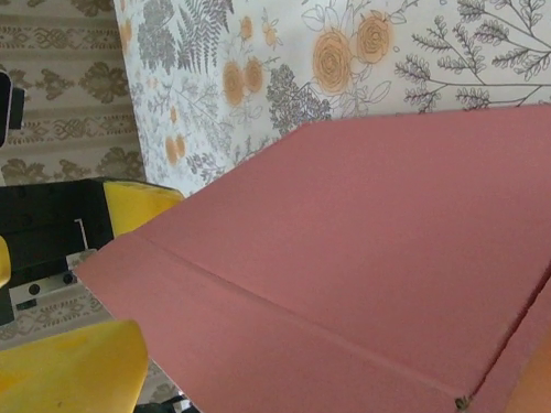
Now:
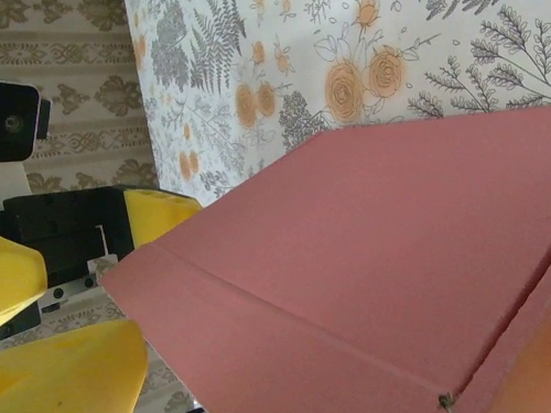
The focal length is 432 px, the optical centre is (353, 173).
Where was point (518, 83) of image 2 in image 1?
[504, 38]
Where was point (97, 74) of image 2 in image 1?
[82, 60]
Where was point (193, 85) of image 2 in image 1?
[180, 66]
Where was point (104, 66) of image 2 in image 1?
[89, 52]
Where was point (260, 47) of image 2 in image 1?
[248, 22]
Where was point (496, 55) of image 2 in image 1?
[482, 11]
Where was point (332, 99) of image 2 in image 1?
[319, 70]
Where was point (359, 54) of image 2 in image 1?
[347, 21]
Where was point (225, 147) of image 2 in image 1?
[212, 127]
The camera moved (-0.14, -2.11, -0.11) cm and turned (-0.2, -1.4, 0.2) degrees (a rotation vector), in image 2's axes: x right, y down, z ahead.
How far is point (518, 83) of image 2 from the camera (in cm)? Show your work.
In image 1: (504, 38)
Lens distortion: small
Without the rotation = (504, 38) rotated by (0.2, 1.4, -0.2) degrees = (516, 35)
Disparity in y = 35 − 83 = -48 px
Pixels from centre = 35 − 173 = -138 px
Depth = (focal length × move down − pixels from centre × move ahead) / disparity = (432 × (-2.11) − (-138) × (-0.11)) / (-48) = (-911.52 − 15.18) / (-48) = -926.7 / (-48) = 19.3 cm
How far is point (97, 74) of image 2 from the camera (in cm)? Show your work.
In image 1: (82, 60)
Lens distortion: small
Without the rotation = (82, 60) rotated by (0.2, 1.4, -0.2) degrees = (96, 61)
Disparity in y = 61 − 74 = -13 px
Pixels from centre = 61 − 173 = -112 px
Depth = (focal length × move down − pixels from centre × move ahead) / disparity = (432 × (-2.11) − (-112) × (-0.11)) / (-13) = (-911.52 − 12.32) / (-13) = -923.84 / (-13) = 71.1 cm
